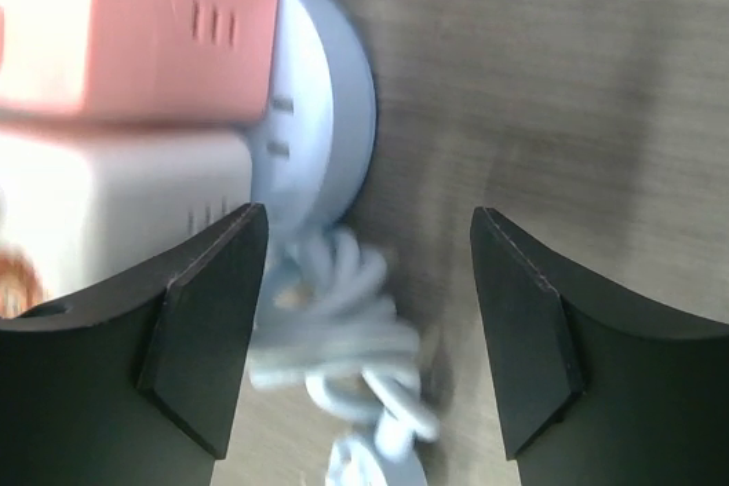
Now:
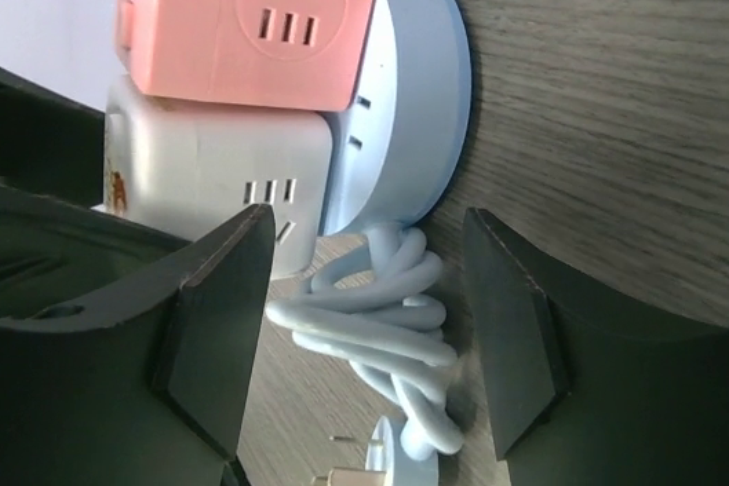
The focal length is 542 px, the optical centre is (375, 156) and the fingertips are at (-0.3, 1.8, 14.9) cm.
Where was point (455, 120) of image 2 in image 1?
[368, 118]
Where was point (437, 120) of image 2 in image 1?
[357, 118]
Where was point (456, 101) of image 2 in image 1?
[367, 100]
